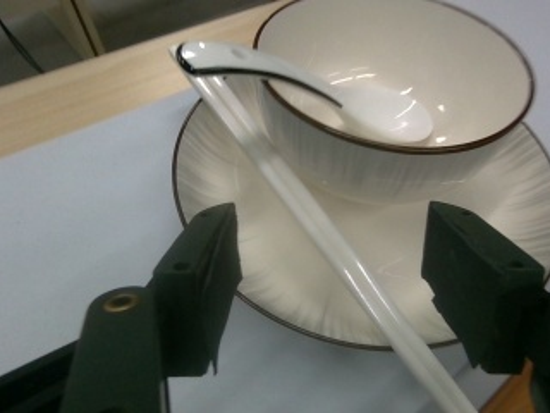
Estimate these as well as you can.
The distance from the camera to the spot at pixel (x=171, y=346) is 2.9 in.
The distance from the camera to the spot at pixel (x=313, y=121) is 4.9 in.
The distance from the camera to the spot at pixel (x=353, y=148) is 4.8 in.
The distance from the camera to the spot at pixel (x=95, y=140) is 8.7 in.
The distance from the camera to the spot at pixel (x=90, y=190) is 7.9 in.
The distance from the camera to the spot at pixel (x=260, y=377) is 5.8 in.
